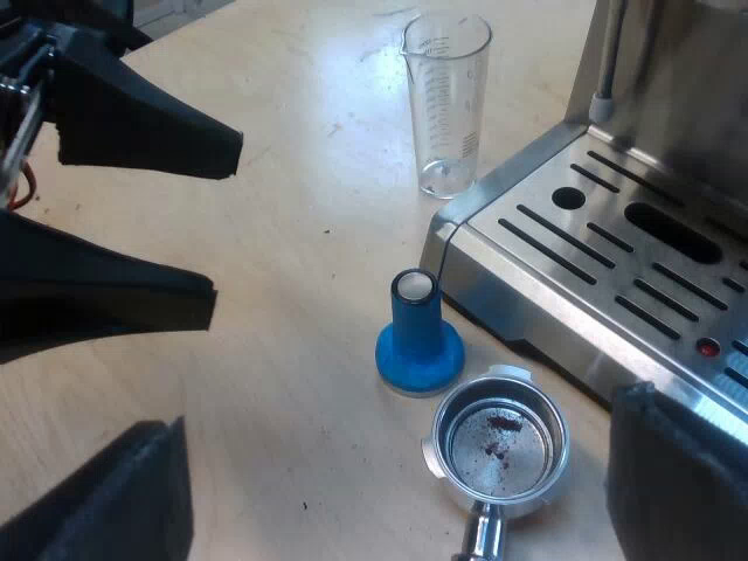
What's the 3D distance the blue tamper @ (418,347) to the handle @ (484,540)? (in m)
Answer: The distance is about 0.108 m.
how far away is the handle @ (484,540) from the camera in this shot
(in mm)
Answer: The camera is 314 mm from the handle @ (484,540).
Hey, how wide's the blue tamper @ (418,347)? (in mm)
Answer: About 44 mm.
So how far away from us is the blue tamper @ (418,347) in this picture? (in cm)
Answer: About 38.3 cm.
